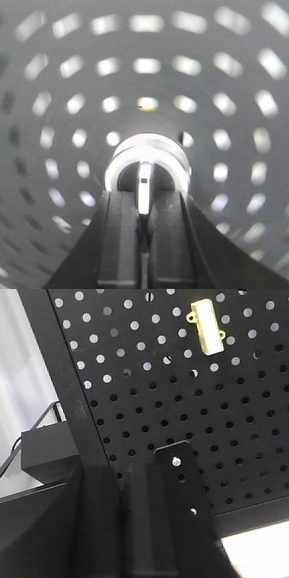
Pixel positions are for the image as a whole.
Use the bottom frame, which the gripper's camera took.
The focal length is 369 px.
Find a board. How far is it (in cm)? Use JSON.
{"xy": [280, 418], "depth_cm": 28.4}
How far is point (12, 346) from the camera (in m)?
1.027
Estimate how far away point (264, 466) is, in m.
0.294
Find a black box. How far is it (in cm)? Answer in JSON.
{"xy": [46, 449], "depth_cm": 35.0}
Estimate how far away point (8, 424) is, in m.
1.064
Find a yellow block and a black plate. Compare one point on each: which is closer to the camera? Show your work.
Yellow block: pixel (206, 327), depth ≈ 25.2 cm
Black plate: pixel (180, 480), depth ≈ 29.7 cm
Compare the depths: 25.2 < 29.7
Closer: yellow block
